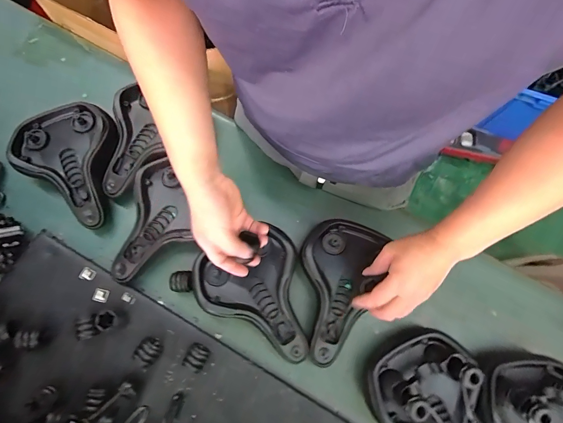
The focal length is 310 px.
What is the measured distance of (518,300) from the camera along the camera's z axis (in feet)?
2.006

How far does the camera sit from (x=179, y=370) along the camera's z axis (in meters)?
0.529

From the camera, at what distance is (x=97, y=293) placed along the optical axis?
55.0 cm

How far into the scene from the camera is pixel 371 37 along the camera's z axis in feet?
0.695

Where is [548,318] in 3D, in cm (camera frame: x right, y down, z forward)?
(50.9, 20.5, 58.8)

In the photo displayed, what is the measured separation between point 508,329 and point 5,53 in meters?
1.225

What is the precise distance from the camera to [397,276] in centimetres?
41.6

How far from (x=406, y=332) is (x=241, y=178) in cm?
44.2

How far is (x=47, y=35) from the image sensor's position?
0.720m

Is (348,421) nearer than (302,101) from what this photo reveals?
No

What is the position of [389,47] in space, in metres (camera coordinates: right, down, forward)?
(0.073, -0.111, 0.207)

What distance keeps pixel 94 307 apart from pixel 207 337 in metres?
0.206

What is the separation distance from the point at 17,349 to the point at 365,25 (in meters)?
0.671

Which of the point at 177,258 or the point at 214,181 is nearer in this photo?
the point at 214,181

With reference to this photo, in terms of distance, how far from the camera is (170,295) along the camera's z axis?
578 millimetres

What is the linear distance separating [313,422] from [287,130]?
1.581 ft

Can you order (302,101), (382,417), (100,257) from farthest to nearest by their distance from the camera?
(100,257), (382,417), (302,101)

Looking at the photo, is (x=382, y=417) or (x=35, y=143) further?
(x=35, y=143)

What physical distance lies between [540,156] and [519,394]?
15.55 inches

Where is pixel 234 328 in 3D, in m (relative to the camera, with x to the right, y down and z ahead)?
(-0.086, 0.213, 0.560)

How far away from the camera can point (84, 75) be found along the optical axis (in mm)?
715

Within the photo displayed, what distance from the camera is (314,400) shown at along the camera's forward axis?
21.27 inches

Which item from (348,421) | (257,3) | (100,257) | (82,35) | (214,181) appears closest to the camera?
(257,3)
